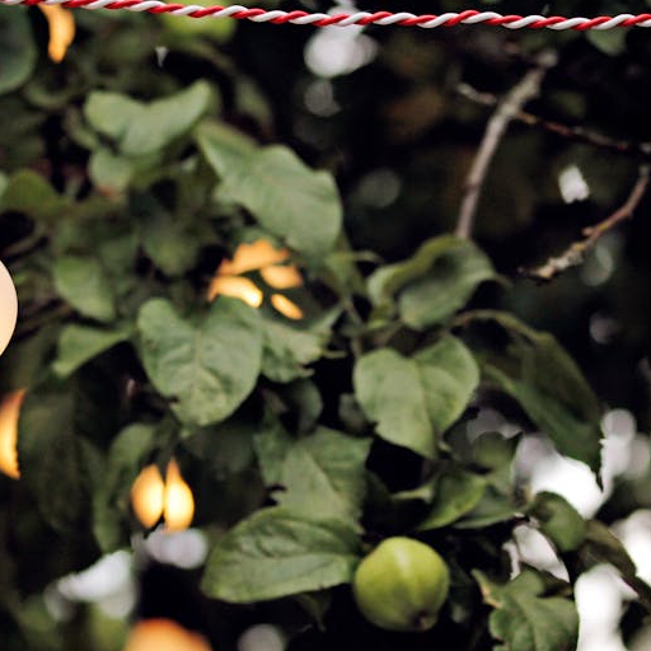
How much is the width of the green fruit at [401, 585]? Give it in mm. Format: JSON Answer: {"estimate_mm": 45}
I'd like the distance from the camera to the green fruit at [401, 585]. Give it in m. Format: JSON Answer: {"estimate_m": 0.952}
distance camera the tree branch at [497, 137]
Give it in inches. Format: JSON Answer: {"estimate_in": 50.5}
